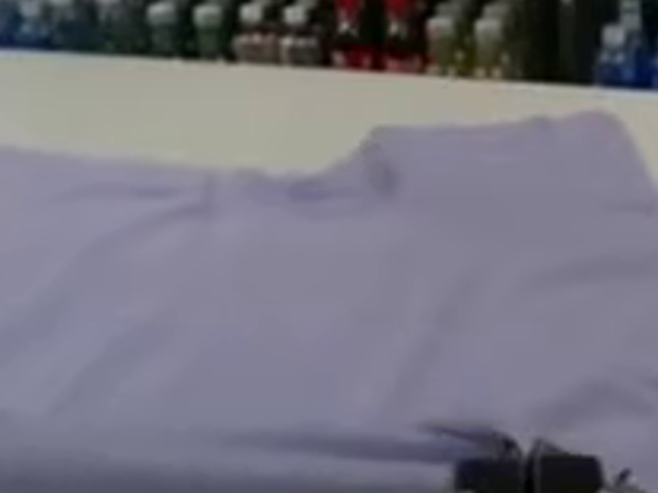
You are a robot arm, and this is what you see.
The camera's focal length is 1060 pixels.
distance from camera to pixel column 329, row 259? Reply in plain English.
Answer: Pixel column 329, row 259 sits 52.7 cm from the camera.
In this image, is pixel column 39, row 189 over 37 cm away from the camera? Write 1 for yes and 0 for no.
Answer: 1
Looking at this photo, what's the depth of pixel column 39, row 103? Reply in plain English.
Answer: Looking through the camera, pixel column 39, row 103 is about 74.2 cm away.
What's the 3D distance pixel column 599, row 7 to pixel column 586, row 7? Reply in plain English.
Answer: A string stretched from pixel column 599, row 7 to pixel column 586, row 7 would measure 5.8 cm.
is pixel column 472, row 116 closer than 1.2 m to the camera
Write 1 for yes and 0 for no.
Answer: 1
